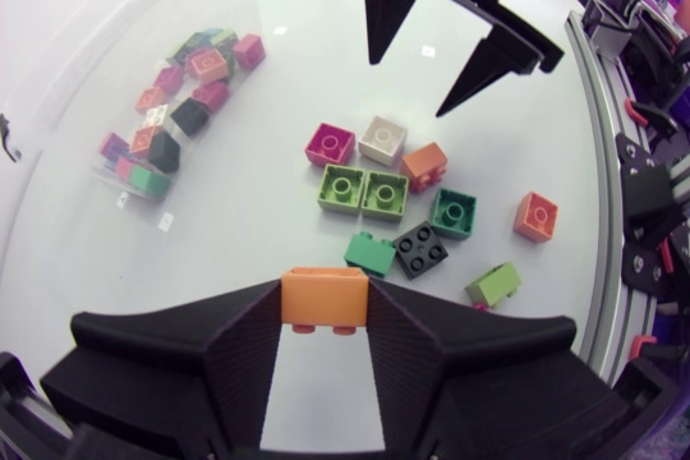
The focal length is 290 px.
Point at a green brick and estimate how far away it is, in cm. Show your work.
Location: (387, 185)
Opposite edges: (365, 193), (405, 199)
Span in the image = sqrt((405 - 365)^2 + (199 - 193)^2) = 40 px
True span: about 3.2 cm
Depth = focal length * true span / span in the image = 290 * 3.2 / 40 = 23.2 cm
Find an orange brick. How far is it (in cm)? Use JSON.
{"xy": [534, 222], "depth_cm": 18.9}
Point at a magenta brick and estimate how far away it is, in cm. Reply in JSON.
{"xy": [330, 147], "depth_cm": 24.5}
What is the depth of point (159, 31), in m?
0.167
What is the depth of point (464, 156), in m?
0.236
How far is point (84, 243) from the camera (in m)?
0.274
